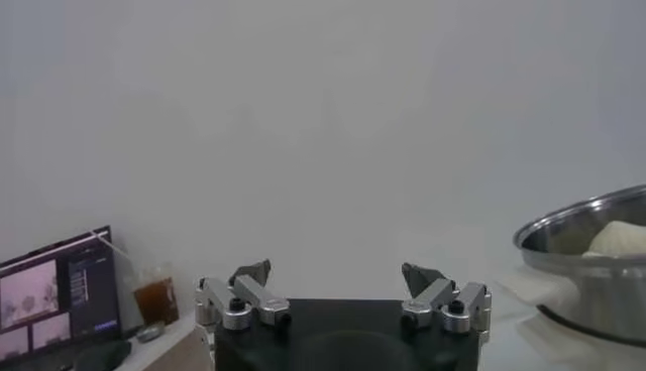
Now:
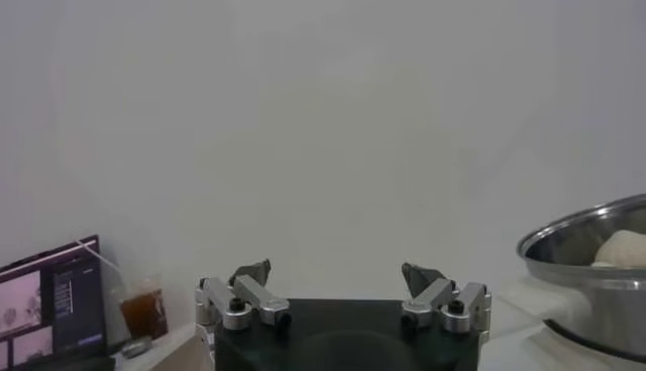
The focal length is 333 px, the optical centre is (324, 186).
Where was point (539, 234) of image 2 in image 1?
[536, 225]
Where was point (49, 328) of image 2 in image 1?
[66, 314]
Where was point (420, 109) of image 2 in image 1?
[422, 102]
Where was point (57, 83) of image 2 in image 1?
[66, 77]
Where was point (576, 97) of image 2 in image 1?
[577, 89]
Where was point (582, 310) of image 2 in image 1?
[573, 296]
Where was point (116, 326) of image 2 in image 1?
[130, 312]
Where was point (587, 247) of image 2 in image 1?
[581, 237]
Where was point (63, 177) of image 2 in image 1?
[74, 170]
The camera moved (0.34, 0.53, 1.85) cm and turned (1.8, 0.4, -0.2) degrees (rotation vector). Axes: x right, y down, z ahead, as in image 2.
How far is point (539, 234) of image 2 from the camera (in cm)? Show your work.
Match in image 1: (536, 225)
Lens distortion: small
With the camera's turn undone = (536, 225) rotated by (-1.8, -0.4, 0.2) degrees = (533, 236)
Parallax in x = 533 - 539 = -6 px, too small to triangulate
Depth by eye ≈ 43.4 cm
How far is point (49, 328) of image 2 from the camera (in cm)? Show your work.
Match in image 1: (66, 314)
Lens distortion: small
With the camera's turn undone = (66, 314) rotated by (-1.8, -0.4, 0.2) degrees = (58, 326)
Parallax in x = 58 - 49 = 9 px, too small to triangulate
Depth by eye ≈ 69.6 cm
